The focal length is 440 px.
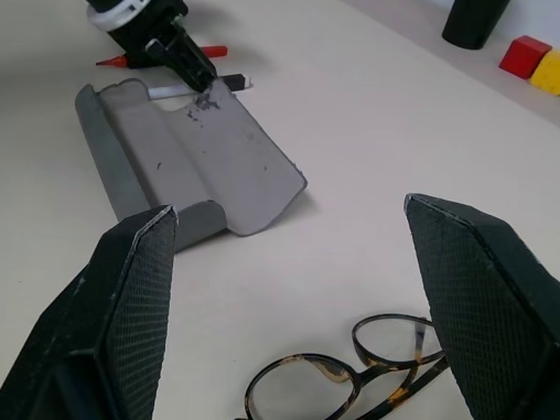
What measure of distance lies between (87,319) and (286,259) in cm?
21.9

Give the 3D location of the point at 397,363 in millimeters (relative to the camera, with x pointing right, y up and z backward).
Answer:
(62, -81, -240)

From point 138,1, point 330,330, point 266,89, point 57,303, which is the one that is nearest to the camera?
point 57,303

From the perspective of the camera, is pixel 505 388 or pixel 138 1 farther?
pixel 138 1

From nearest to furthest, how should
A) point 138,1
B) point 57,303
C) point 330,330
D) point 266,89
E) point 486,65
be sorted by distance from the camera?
point 57,303, point 330,330, point 138,1, point 266,89, point 486,65

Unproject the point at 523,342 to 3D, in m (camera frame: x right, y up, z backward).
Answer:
(0.034, -0.019, -0.065)

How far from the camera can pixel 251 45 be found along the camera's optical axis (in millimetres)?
490

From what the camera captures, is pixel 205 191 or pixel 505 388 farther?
pixel 205 191

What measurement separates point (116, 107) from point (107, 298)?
0.301 meters

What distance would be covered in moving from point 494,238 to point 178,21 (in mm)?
344

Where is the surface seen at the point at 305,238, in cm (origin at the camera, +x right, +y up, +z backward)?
(1.7, -1.8, -29.3)

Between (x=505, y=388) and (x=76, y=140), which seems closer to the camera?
(x=505, y=388)

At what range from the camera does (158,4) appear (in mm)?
330

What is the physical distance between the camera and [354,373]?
0.225 m

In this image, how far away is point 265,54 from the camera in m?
0.480

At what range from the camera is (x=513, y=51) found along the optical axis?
581 millimetres

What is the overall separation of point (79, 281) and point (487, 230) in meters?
0.068

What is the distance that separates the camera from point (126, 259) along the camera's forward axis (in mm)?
70

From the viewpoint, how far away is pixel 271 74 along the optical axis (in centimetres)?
45.2

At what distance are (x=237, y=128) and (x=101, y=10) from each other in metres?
0.137

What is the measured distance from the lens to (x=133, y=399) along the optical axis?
69mm

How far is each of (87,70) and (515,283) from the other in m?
0.410

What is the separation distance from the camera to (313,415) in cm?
21.3
